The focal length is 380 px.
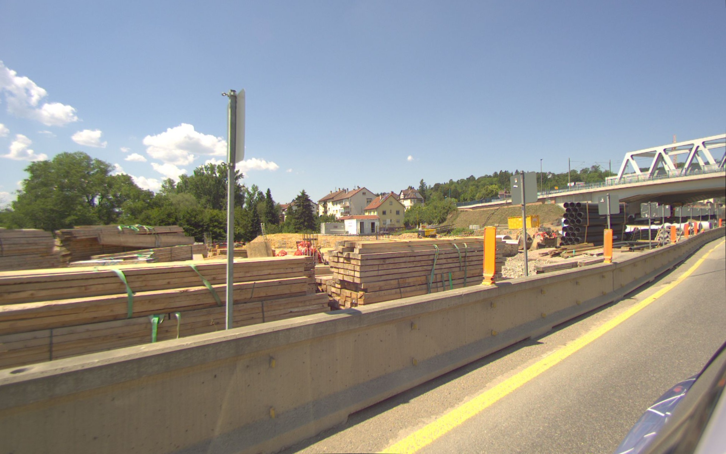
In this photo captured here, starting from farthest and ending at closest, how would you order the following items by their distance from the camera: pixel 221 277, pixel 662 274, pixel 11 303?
pixel 662 274
pixel 221 277
pixel 11 303

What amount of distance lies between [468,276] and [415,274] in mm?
1911

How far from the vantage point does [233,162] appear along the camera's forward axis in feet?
9.82

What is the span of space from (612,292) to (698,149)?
9001 centimetres

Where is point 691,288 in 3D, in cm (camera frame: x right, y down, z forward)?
(825, 157, 928)

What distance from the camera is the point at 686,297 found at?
26.7 ft

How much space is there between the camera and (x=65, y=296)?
471 cm

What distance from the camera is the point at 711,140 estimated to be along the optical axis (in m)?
75.9

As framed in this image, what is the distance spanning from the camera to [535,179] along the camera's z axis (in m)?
6.33

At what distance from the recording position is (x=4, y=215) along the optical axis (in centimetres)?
7897

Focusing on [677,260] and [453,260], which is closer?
[453,260]

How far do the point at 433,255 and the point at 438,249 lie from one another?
20 cm

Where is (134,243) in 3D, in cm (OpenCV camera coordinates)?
(-739, 66, 1243)

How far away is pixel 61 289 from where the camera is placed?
4676 millimetres

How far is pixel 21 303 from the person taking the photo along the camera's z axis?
4423mm

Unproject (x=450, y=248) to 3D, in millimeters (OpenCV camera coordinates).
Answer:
(2273, 619, 9241)

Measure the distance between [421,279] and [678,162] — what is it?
93.6 m

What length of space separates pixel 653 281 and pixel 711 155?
84.2m

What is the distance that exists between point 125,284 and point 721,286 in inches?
518

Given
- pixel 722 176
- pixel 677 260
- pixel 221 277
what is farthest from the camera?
pixel 722 176

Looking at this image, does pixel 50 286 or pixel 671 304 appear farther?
pixel 671 304

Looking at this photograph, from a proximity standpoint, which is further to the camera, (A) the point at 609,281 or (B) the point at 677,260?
(B) the point at 677,260

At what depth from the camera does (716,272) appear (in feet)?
39.5
